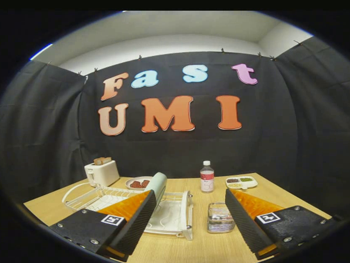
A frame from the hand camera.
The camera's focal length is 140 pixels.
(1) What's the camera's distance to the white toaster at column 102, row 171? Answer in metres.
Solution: 0.61
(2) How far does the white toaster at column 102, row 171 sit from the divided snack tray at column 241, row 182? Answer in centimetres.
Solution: 72
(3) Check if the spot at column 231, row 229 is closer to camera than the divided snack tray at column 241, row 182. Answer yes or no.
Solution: Yes.
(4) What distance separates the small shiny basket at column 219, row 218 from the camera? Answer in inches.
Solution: 10
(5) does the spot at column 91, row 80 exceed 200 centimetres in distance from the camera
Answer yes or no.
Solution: No.
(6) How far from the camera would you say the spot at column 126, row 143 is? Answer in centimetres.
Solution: 91
